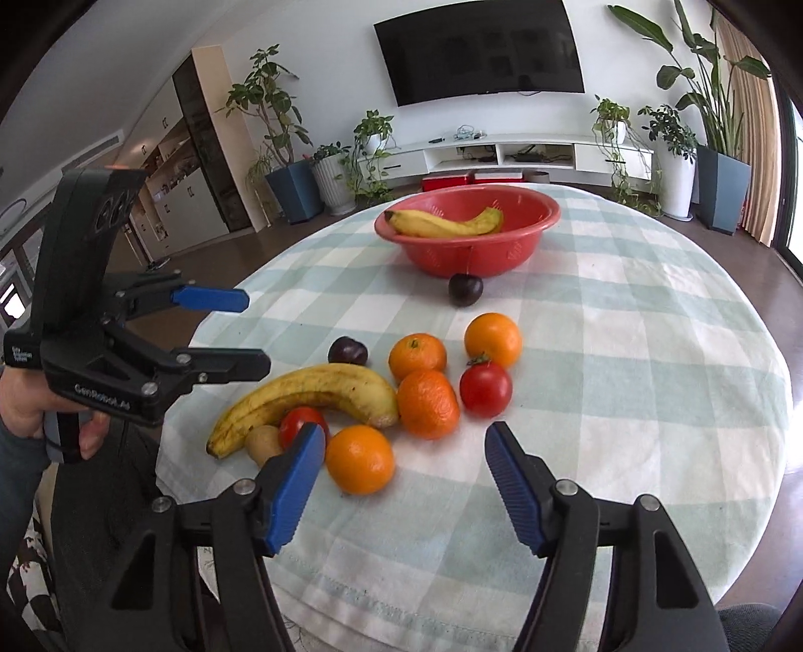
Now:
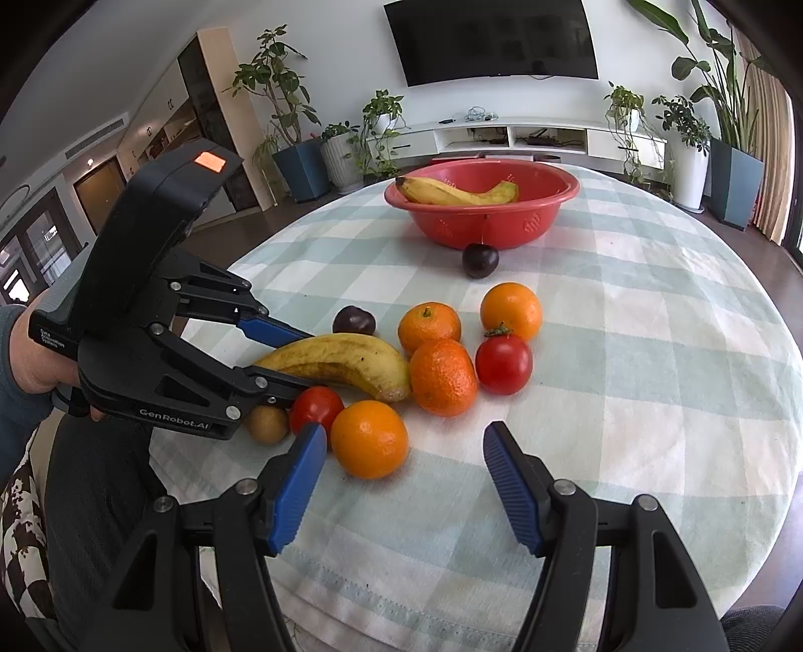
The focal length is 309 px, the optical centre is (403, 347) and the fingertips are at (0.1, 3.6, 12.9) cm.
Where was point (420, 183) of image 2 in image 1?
[408, 216]
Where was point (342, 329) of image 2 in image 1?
[336, 359]
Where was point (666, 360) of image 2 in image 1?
[643, 378]
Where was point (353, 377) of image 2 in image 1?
[345, 405]
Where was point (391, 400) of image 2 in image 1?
[380, 426]
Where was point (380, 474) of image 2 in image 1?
[371, 488]
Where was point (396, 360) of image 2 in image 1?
[384, 389]
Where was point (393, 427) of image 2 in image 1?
[381, 448]
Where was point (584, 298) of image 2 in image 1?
[564, 322]
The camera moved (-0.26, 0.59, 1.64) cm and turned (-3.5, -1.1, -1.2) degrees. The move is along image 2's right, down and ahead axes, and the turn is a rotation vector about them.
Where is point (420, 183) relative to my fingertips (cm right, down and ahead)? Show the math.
Same point in image 1: (408, 216)
Lens distortion: too large to triangulate
Depth by eye ~ 22.8 cm
Right of the camera ~ 1.5 cm
Down from the camera ~ -13.5 cm
From the fingertips = (right, down, depth) - fingertips = (1.5, -13.5, 22.8) - (0.1, 3.6, 12.9) = (1.4, -17.1, 9.9) cm
Between the fingers? no
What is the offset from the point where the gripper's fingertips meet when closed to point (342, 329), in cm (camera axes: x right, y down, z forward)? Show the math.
Same point in image 1: (336, 359)
Lens distortion: small
Corrected for the turn = (336, 359) rotated by (3.5, 1.1, 1.2) degrees = (342, 339)
Parallax in y = 339 - 329 = 10 px
Pixels from centre = 339 - 347 = -8 px
Depth = (focal length * move down - pixels from centre * move ahead) / parallax = (309 * 0.59 - (-8) * 1.64) / 10 = (182.31 - (-13.12)) / 10 = 195.43 / 10 = 19.5 cm
Right of the camera = (x - centre x) * depth / focal length = (342 - 403) * 19.5 / 309 = -3.8 cm
Down from the camera = (y - centre y) * depth / focal length = (329 - 347) * 19.5 / 309 = -1.1 cm
From the fingertips = (right, down, depth) - fingertips = (-3.8, -1.1, 19.5) - (0.1, 3.6, 12.9) = (-3.9, -4.7, 6.6) cm
Between the fingers? no
